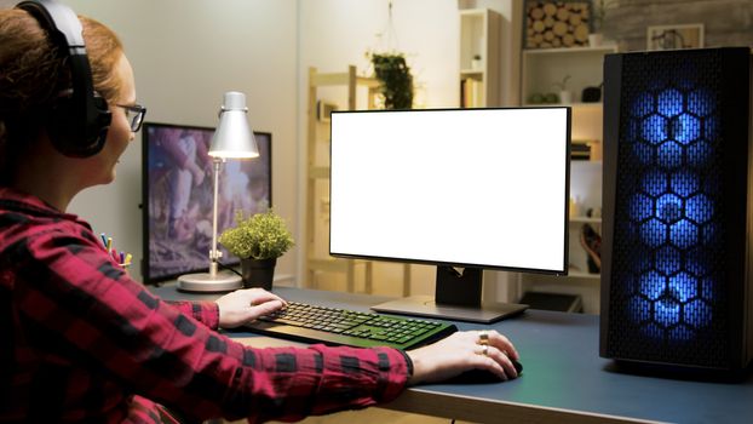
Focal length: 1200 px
### Figure out whether the monitor stand at pixel (454, 299) or the keyboard at pixel (349, 326) is nearer the camera.
A) the monitor stand
B) the keyboard
B

### in the picture how much farther away the desk lamp at pixel (224, 149) is than the headphone ear cup at pixel (79, 127)
A) 4.37 meters
B) 1.06 meters
C) 8.86 meters
D) 2.15 meters
B

### I want to know how far the computer monitor at pixel (453, 196) is from the camera.
A) 3.79 meters
B) 2.42 meters
B

### farther from camera: the spot at pixel (458, 230) than the computer mouse at pixel (482, 376)?
A) No
B) Yes
B

### If I'm looking through this camera, how far away is the spot at pixel (730, 115)?
A) 3.00 meters
B) 7.50 meters
C) 4.74 meters
D) 1.89 meters
D

